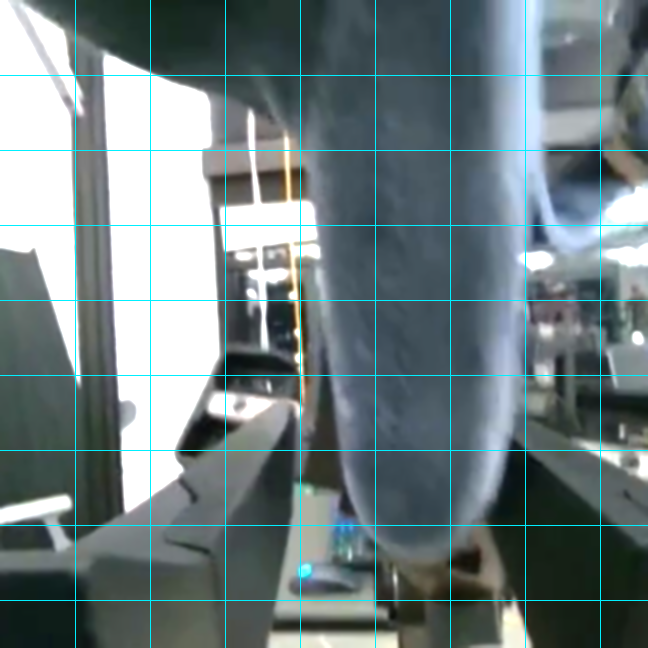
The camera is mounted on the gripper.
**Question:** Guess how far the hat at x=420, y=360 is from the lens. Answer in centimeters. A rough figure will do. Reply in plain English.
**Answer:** 8 centimetres, roughly.

